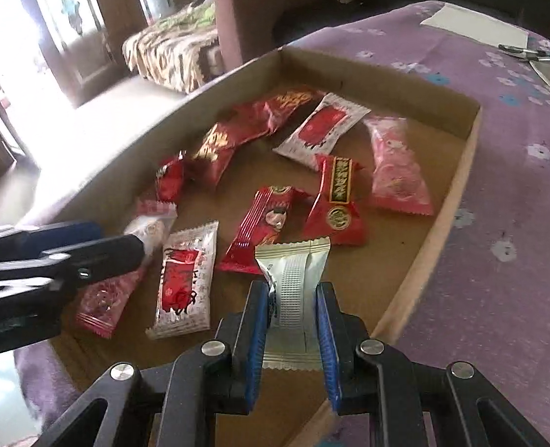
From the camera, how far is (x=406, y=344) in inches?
5.21

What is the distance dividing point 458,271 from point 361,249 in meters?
0.059

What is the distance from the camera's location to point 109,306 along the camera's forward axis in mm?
150

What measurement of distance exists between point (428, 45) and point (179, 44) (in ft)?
5.430

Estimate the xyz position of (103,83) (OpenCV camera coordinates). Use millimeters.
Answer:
(-1654, -1306, 2326)

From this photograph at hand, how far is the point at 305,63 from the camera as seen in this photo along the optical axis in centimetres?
25.9

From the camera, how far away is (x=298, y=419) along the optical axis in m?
0.118

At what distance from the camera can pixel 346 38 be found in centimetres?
33.6

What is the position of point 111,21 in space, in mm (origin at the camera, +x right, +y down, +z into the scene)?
(-1553, -1847, 2051)

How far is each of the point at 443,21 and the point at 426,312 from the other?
513 mm

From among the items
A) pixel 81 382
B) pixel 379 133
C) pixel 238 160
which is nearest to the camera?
pixel 81 382

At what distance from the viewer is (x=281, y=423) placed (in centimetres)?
11.8

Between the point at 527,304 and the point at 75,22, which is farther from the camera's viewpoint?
the point at 75,22

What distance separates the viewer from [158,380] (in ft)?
0.234

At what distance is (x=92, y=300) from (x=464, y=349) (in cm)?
20.7

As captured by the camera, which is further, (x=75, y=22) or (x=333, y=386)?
(x=75, y=22)

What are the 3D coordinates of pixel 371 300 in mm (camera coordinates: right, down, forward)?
(49, 40, 147)

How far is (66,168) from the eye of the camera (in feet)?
5.457

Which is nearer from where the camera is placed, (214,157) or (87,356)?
(87,356)

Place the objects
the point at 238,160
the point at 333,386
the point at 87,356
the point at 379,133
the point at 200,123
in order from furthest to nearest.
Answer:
1. the point at 200,123
2. the point at 238,160
3. the point at 379,133
4. the point at 87,356
5. the point at 333,386

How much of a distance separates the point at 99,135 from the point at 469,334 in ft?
7.306

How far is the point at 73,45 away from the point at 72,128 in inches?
33.40

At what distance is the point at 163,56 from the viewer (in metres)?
1.650
